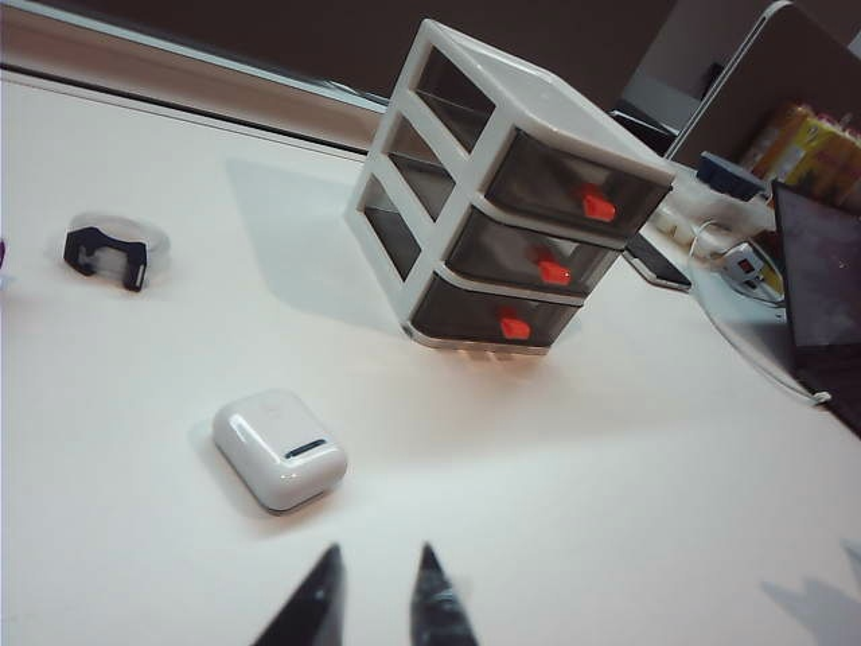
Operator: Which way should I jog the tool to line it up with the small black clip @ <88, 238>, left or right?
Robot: Left
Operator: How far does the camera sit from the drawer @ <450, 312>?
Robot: ~15.3 in
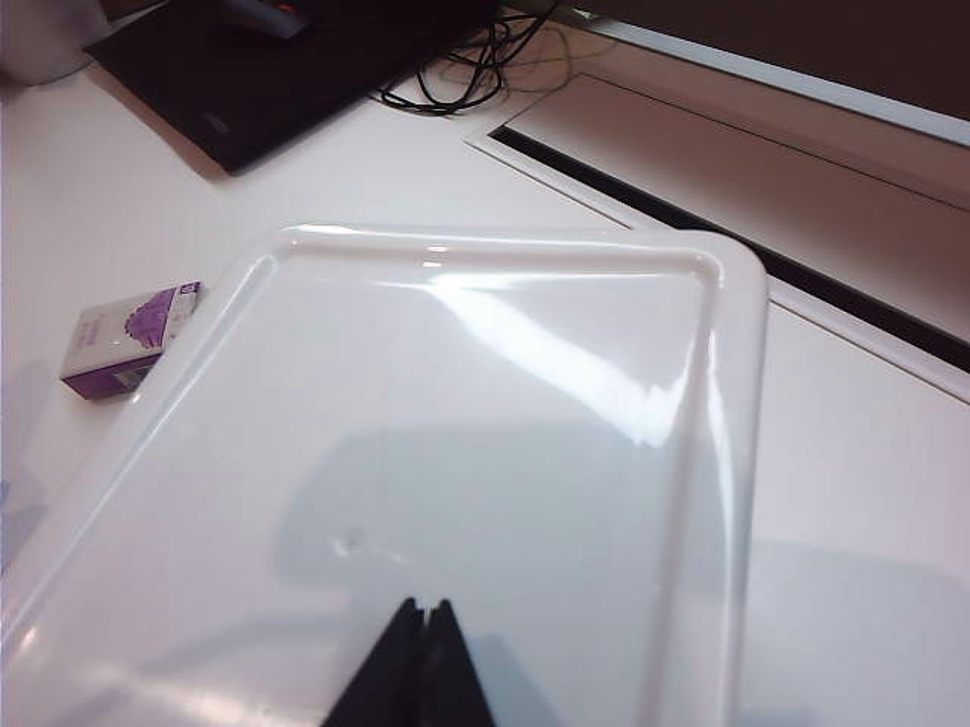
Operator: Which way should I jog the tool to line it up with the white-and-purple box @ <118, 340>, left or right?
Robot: Left
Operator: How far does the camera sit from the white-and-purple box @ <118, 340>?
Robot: ~15.2 in
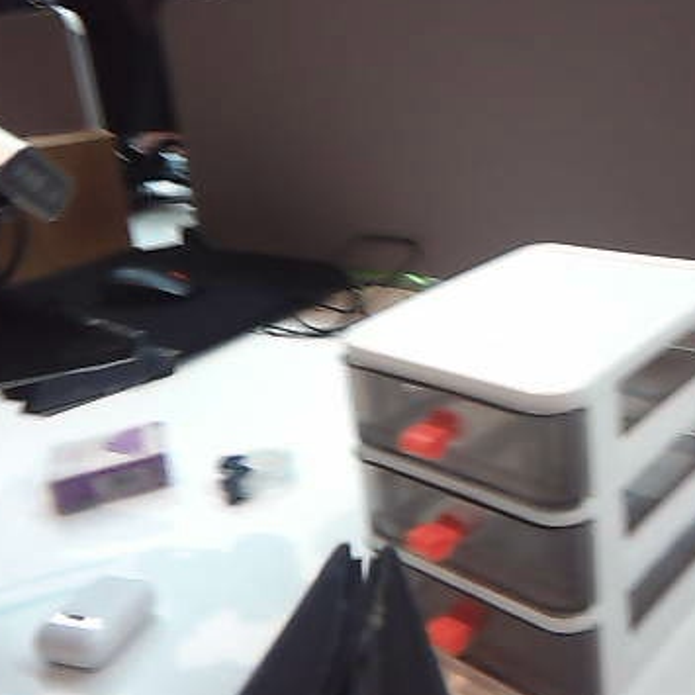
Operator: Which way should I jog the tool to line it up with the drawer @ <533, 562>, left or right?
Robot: Right
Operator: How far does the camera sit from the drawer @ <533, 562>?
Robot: ~14.5 in
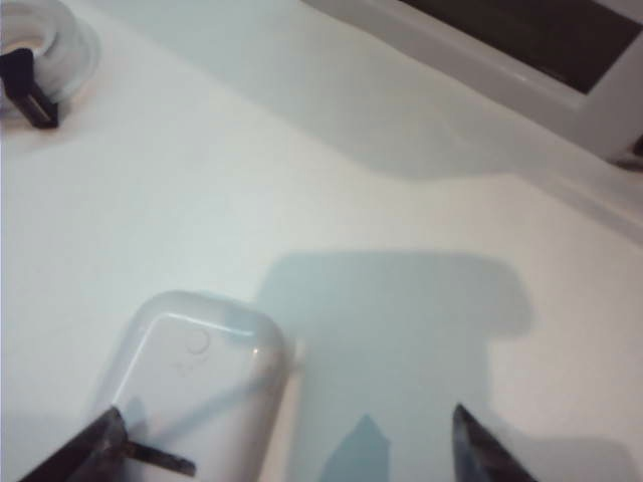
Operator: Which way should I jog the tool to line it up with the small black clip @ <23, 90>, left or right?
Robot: Left
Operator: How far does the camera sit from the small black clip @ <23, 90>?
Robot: ~5.7 in
